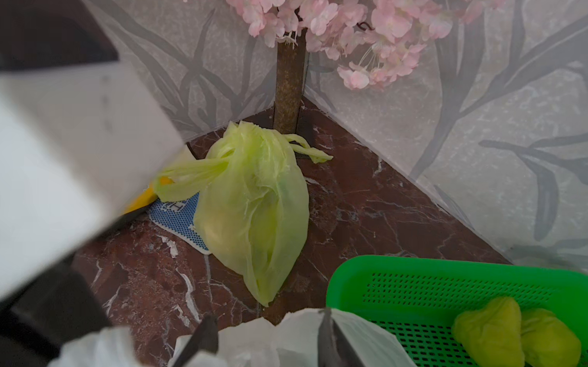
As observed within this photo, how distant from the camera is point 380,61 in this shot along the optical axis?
0.346 metres

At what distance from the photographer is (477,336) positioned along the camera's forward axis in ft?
1.153

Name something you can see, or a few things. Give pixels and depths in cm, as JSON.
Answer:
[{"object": "yellow-green bag", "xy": [252, 205], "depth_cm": 34.9}]

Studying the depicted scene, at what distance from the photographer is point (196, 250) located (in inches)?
17.00

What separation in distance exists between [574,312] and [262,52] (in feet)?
2.267

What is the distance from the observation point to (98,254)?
40.4 cm

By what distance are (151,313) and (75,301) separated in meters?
0.343

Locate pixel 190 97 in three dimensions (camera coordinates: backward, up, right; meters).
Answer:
(-0.597, 0.190, -0.247)

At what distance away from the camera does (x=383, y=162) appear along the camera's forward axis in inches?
24.26

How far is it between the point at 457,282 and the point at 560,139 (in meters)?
0.242

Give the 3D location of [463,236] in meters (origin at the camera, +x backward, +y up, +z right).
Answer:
(-0.518, -0.089, 0.303)

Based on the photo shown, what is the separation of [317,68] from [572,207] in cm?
54.6

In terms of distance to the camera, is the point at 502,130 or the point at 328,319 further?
the point at 502,130

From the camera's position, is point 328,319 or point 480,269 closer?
point 328,319

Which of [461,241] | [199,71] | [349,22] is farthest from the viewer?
[199,71]

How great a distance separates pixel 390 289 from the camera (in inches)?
15.03

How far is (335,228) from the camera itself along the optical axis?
49.5 centimetres

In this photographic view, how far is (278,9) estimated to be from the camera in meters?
0.364
